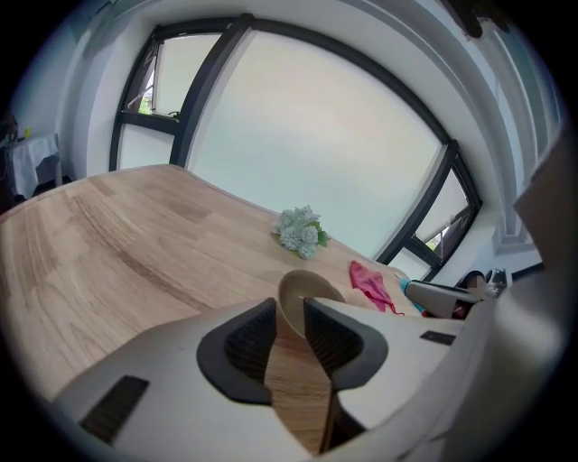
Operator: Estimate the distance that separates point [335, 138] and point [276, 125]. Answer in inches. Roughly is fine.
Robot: 13
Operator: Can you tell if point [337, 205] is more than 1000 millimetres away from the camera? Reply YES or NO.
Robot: NO
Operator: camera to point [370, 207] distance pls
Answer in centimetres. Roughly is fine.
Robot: 84
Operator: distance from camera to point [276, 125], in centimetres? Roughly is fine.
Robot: 65
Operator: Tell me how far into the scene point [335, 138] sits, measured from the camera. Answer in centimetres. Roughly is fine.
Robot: 67
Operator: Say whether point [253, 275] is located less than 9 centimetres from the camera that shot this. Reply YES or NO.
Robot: NO
